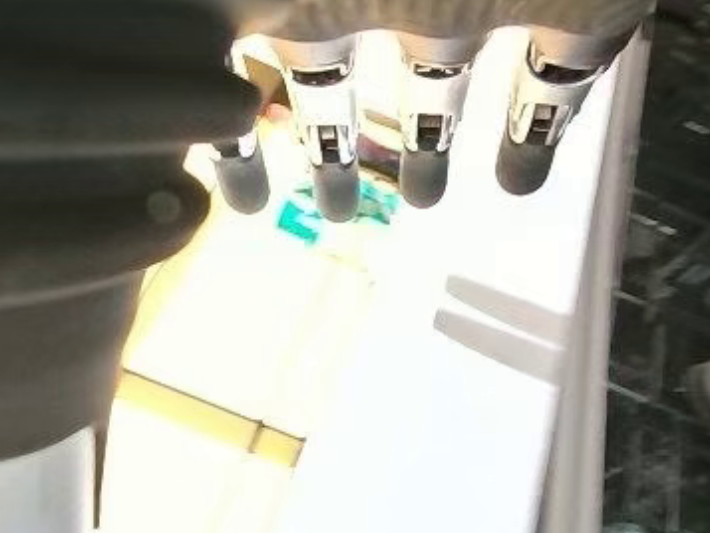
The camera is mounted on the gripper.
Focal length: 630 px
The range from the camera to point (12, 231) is 5.3 centimeters.
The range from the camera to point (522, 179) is 15.3 centimeters.
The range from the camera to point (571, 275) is 20.1 centimeters.
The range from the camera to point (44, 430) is 6.2 centimeters.
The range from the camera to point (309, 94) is 14.7 centimeters.
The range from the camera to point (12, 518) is 6.4 centimeters.
